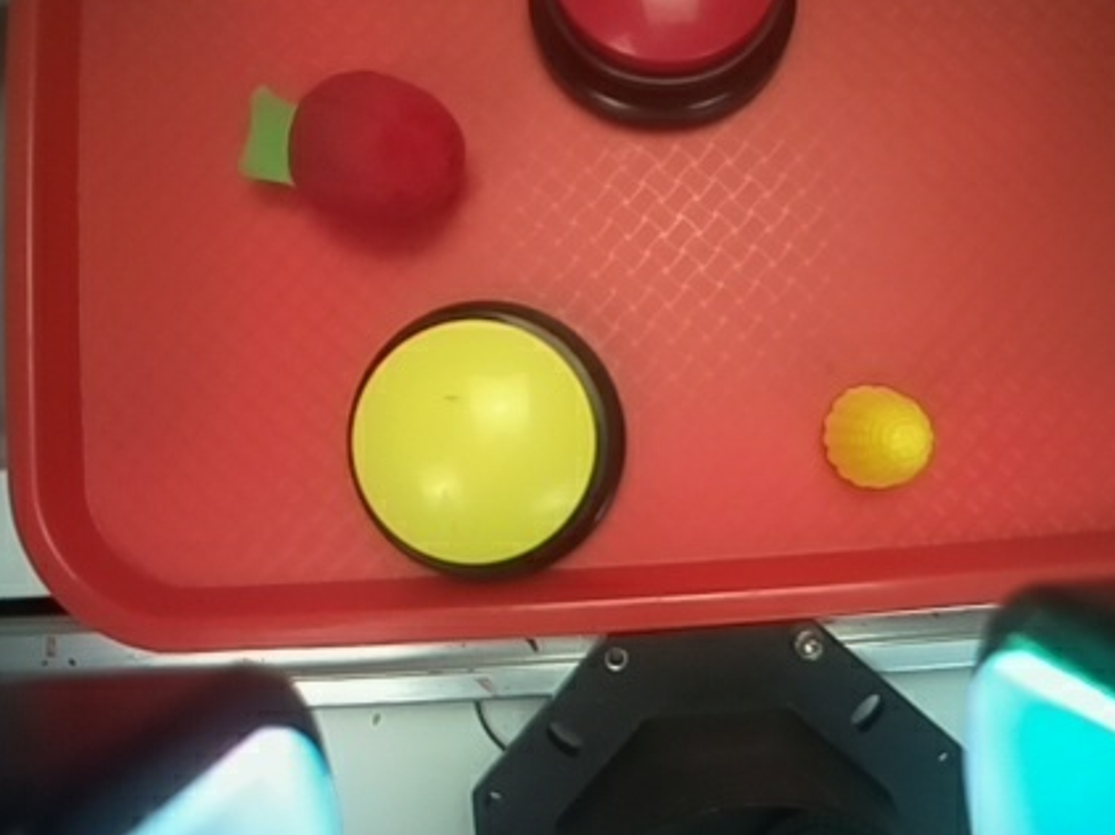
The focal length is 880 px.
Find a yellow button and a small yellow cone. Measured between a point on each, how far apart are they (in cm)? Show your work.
Yellow button: at (479, 442), depth ~ 24.2 cm
Small yellow cone: at (875, 437), depth ~ 24.5 cm
Difference across the image ~ 11.1 cm
Depth difference = 24.5 - 24.2 = 0.3 cm
Distance = sqrt(difference across the image**2 + depth difference**2) = sqrt(11.1**2 + 0.3**2) = 11.1 cm
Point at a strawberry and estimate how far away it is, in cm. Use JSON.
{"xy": [376, 149], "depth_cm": 23.1}
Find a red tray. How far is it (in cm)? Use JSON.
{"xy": [653, 566], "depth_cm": 27.4}
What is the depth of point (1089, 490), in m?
0.279
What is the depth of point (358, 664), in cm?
26.9
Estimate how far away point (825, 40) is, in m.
0.286
